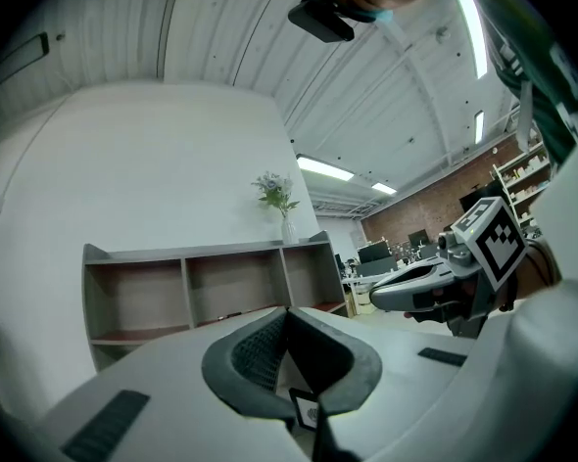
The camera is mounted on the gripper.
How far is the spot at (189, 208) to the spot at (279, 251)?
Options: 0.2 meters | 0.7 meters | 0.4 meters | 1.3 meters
0.4 meters
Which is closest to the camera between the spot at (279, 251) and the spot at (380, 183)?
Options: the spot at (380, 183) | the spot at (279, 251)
the spot at (279, 251)
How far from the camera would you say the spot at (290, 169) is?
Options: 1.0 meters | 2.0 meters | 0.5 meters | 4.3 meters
1.0 meters
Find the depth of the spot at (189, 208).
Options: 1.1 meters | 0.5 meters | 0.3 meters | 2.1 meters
0.5 meters
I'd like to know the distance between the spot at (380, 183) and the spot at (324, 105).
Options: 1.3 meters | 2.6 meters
2.6 meters
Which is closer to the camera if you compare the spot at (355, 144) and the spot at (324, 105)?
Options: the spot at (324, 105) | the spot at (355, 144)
the spot at (324, 105)
